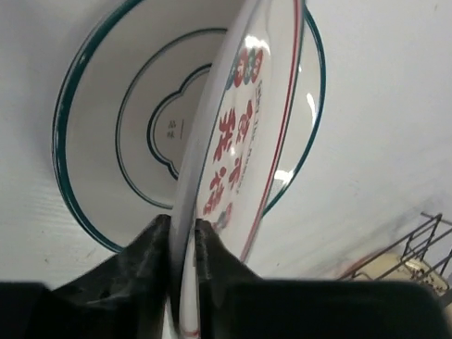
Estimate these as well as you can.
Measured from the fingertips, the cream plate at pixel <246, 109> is 2.8 inches away.
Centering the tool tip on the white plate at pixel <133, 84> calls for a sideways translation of 1.1 inches left.
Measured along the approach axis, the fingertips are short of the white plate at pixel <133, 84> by 3.3 inches.
